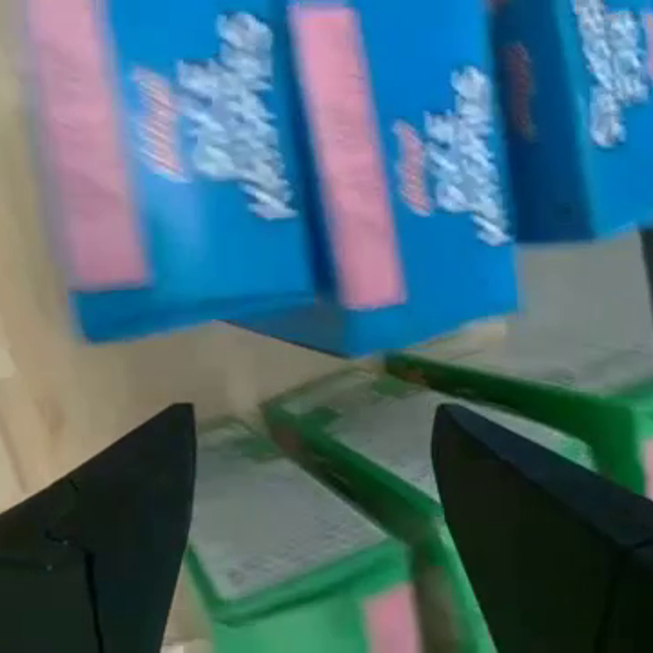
[request] Starting from the current fingertip position, how should the arm move in the gripper frame to reach the blue cereal box at x=160, y=75?
A. left 27 mm; down 61 mm; forward 8 mm B. right 27 mm; down 61 mm; forward 8 mm C. left 27 mm; up 61 mm; forward 8 mm D. right 27 mm; up 61 mm; forward 8 mm
[reply] C. left 27 mm; up 61 mm; forward 8 mm
